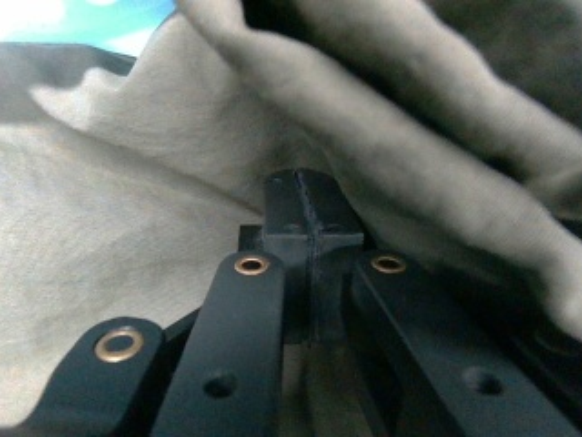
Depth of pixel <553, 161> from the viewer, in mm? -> 67 millimetres
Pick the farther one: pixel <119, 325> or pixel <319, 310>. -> pixel <319, 310>
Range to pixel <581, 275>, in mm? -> 64 millimetres
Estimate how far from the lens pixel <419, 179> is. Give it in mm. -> 69 millimetres
